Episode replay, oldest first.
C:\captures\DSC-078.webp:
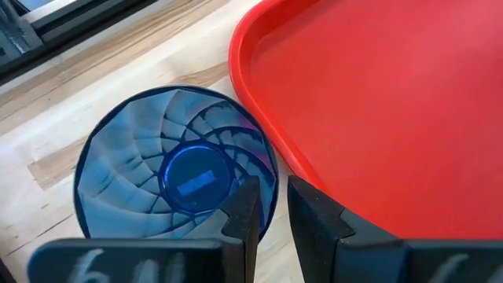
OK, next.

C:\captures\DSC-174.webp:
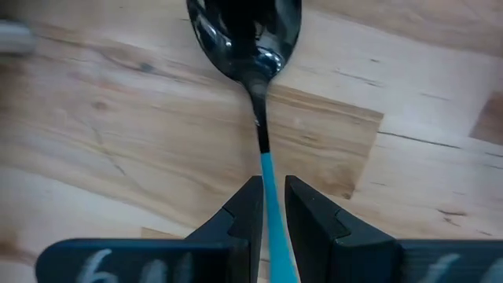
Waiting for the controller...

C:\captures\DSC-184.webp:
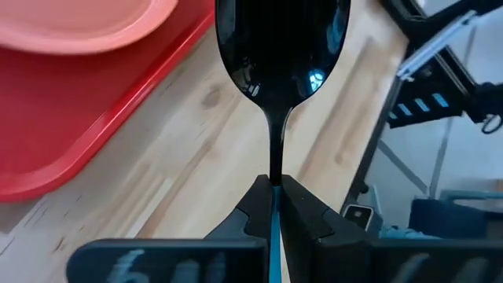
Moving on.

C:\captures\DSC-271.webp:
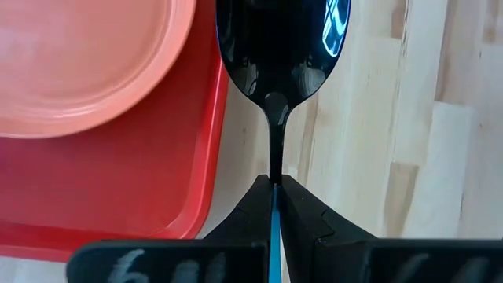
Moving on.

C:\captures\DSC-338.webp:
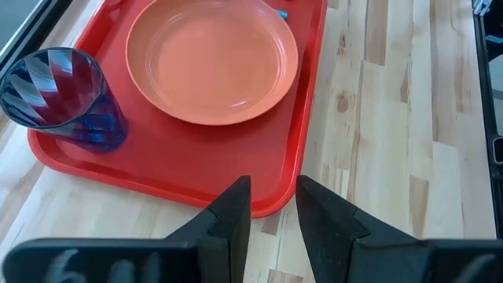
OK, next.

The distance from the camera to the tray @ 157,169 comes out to 34 cm.
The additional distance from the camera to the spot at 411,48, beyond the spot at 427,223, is 11 cm.
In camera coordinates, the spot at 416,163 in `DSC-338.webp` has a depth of 39 cm.
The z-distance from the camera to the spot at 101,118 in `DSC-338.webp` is 26 cm.
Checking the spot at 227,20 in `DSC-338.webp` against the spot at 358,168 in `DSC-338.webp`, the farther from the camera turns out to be the spot at 227,20 in `DSC-338.webp`.
